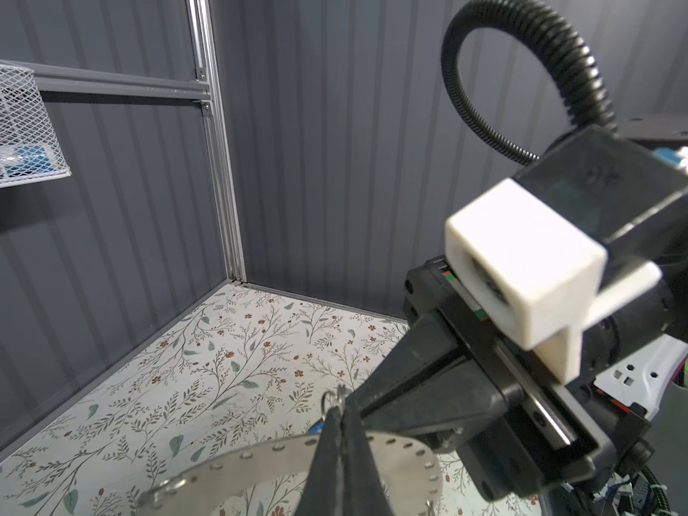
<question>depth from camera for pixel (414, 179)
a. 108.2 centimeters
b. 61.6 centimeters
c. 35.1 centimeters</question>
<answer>b</answer>
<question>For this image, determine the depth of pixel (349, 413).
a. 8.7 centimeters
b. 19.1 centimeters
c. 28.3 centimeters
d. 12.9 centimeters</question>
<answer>a</answer>
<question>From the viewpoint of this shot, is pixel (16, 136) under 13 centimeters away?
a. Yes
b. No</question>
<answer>b</answer>
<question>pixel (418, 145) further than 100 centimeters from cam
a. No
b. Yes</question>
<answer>a</answer>
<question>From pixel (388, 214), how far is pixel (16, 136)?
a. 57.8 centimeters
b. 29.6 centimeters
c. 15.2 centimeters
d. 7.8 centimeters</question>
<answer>a</answer>
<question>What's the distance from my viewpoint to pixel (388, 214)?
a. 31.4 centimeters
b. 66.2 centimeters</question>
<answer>b</answer>
